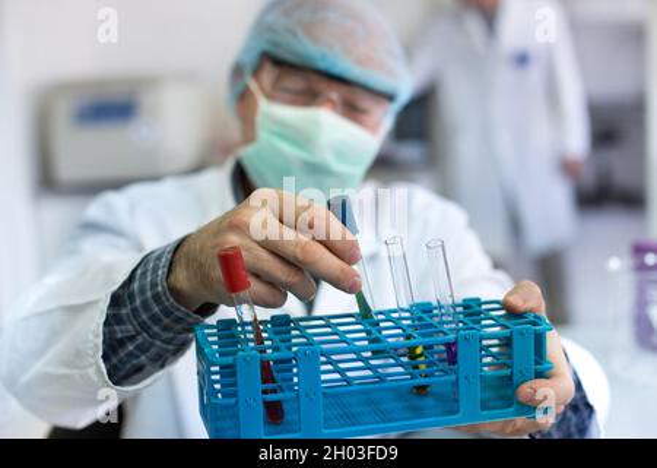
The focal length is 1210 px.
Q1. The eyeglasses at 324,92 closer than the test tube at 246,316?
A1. no

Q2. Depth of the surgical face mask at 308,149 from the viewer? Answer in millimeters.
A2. Roughly 1216 millimeters from the viewpoint.

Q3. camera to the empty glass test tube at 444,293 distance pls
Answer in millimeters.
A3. Depth: 909 millimeters.

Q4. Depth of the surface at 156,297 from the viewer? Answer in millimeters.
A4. Close to 941 millimeters.

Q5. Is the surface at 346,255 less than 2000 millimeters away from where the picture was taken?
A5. yes

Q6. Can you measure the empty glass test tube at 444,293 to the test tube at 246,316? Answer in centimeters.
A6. That's roughly 15.9 centimeters.

